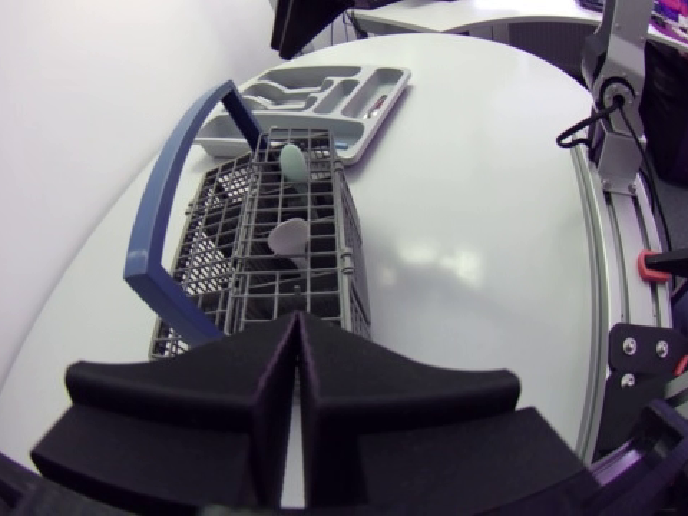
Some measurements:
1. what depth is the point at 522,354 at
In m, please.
Approximately 0.248 metres
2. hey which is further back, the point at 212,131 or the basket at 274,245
The point at 212,131
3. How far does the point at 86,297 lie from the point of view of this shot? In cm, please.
Approximately 44.8 centimetres
